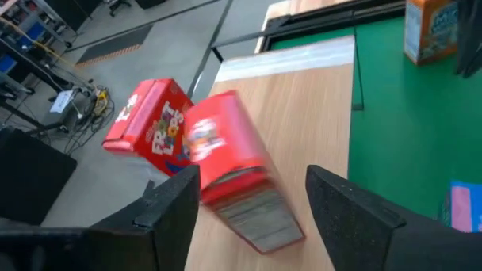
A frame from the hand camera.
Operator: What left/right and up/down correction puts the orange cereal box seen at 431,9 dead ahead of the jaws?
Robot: 26.2 centimetres to the right / 9.2 centimetres up
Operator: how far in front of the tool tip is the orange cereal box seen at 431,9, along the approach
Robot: Roughly 28.5 centimetres
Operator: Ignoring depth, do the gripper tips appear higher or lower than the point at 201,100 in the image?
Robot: Lower
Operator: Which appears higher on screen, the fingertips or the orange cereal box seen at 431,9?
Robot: The orange cereal box seen at 431,9
